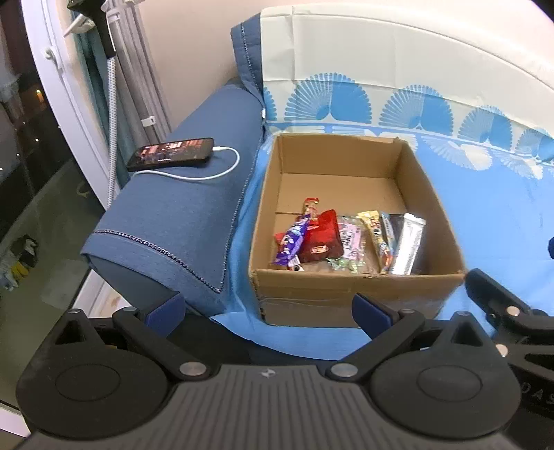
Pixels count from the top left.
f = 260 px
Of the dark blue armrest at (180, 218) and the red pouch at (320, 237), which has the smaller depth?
That would be the dark blue armrest.
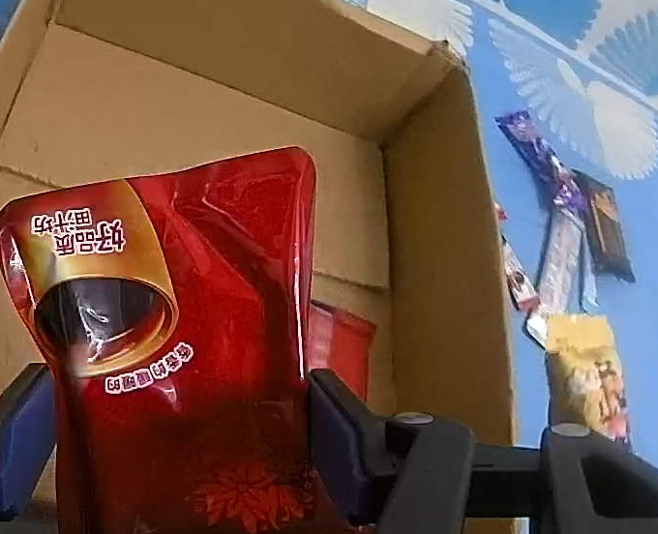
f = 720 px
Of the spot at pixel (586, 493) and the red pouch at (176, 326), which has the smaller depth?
That would be the spot at pixel (586, 493).
